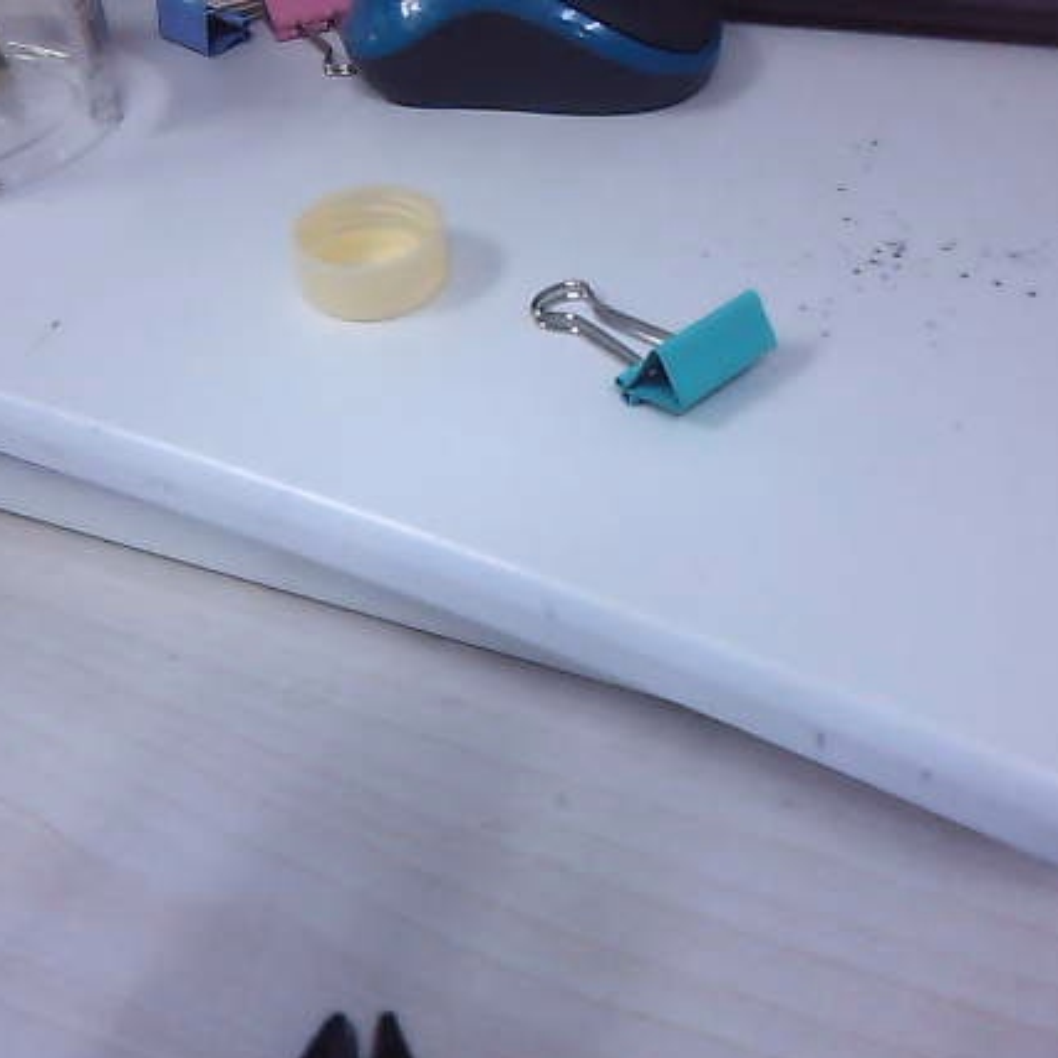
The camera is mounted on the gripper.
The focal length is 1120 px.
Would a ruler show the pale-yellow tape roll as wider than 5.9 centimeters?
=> nope
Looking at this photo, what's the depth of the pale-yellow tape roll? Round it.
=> about 24 centimeters
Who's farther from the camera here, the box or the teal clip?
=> the box
